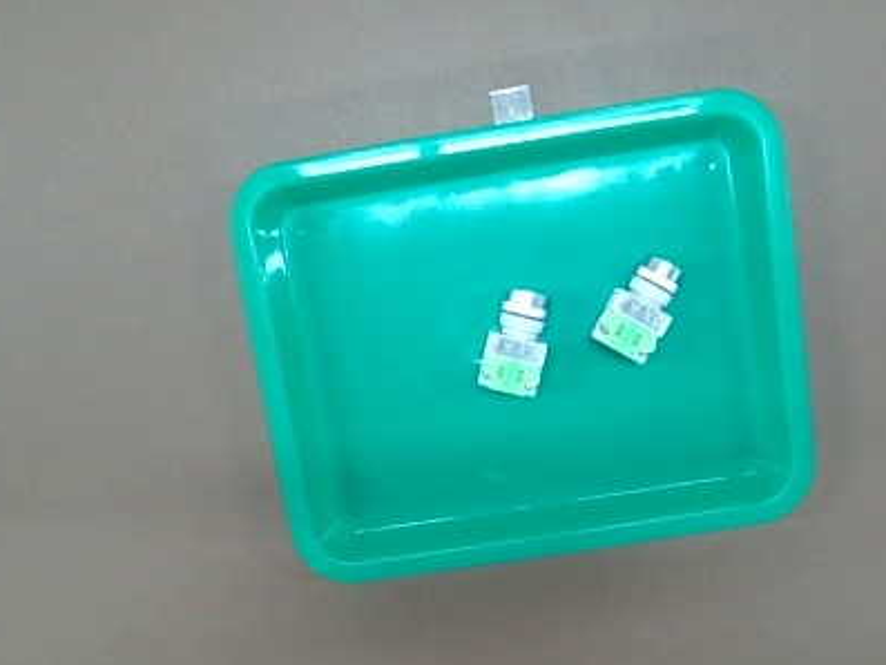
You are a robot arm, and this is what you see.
Question: Tell me the distance from the viewpoint to the green tray.
Answer: 54.6 cm.

Question: What does the green tray measure across?
Answer: 32.9 cm.

